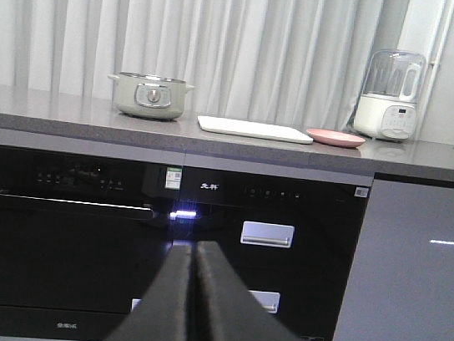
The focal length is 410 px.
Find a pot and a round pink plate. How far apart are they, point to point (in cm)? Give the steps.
Pot: at (147, 96), depth ≈ 133.4 cm
Round pink plate: at (332, 138), depth ≈ 136.4 cm
Gap in the image plane ≈ 62.2 cm
Depth gap = 136.4 − 133.4 = 3.0 cm
Distance = √(gap in the image plane² + depth gap²) = √(62.2² + 3.0²) = 62.3 cm
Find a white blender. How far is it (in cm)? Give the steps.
Location: (386, 114)
Edge pixels: (382, 138), (396, 50)
Size in the image = √((396 − 382)² + (138 − 50)²) = 89 px
Actual size ≈ 35.6 cm
Distance from the camera = focal length × actual size / size in the image = 410 × 35.6 / 89 = 164.0 cm
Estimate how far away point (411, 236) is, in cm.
133.5
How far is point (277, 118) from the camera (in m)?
1.861
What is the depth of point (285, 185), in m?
1.263
